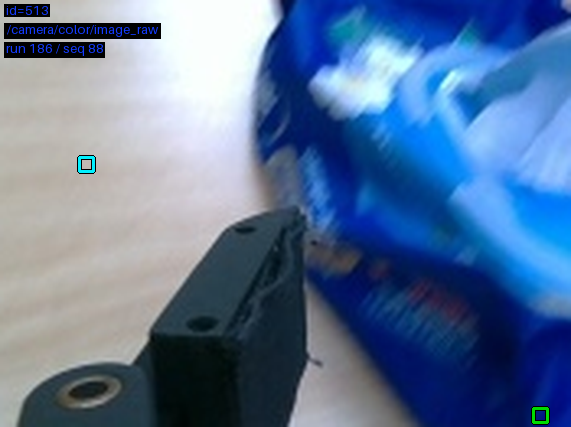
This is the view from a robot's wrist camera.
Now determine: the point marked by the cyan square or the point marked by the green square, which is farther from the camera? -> point marked by the cyan square
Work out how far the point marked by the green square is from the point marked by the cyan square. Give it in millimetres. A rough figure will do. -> 155
